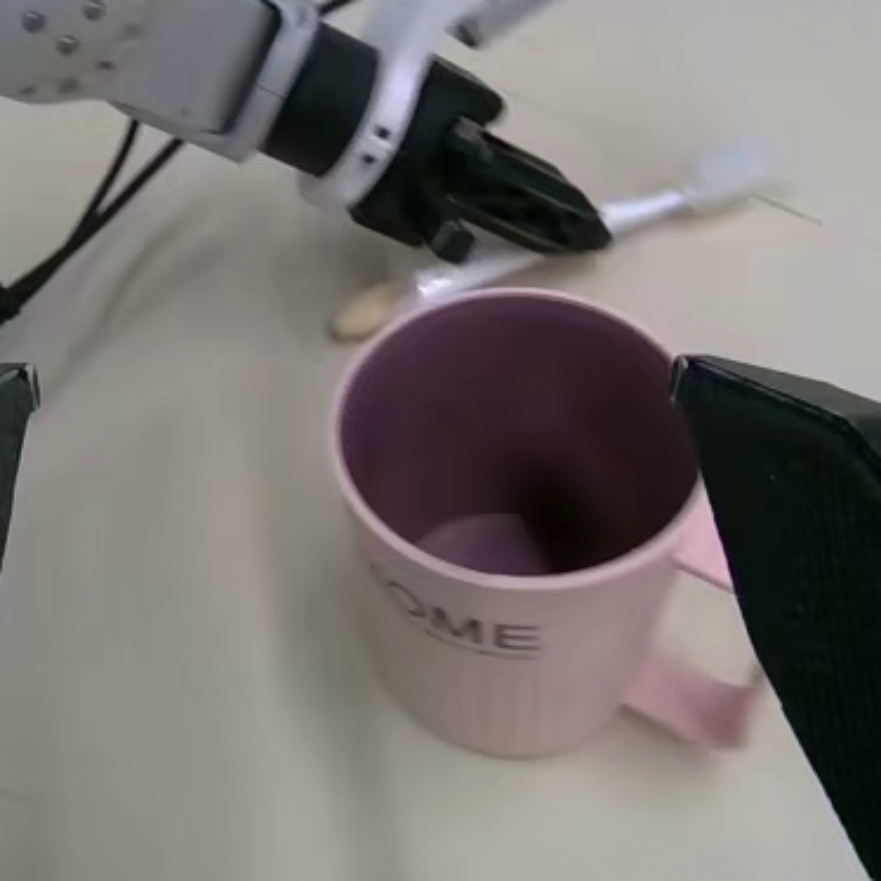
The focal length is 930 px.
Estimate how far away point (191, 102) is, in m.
0.289
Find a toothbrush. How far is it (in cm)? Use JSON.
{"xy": [726, 173], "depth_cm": 40.2}
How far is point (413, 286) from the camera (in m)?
0.370
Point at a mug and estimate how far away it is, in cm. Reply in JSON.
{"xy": [498, 613], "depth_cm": 18.5}
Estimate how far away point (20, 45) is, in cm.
25.1
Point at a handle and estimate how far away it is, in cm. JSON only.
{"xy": [705, 707], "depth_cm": 24.6}
